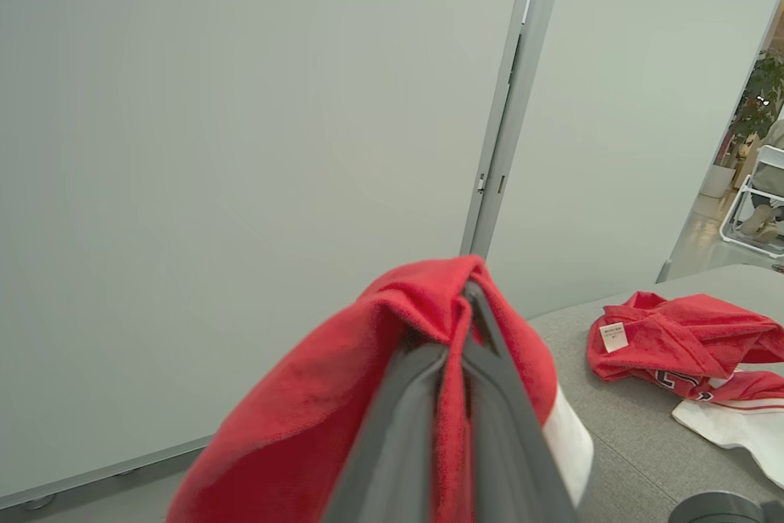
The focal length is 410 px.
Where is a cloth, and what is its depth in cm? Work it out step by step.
Position in the image: (692, 334)
Edges: (685, 426), (753, 313)
Size in pixels = sqrt((753 - 685)**2 + (426 - 313)**2) = 132 px
Actual size ~ 13.7 cm
Depth = focal length * actual size / size in pixels = 410 * 13.7 / 132 = 42.6 cm
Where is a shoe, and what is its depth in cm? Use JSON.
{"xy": [752, 226], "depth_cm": 311.2}
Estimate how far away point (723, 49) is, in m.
1.073
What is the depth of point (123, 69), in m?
0.389
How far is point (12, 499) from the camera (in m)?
0.484
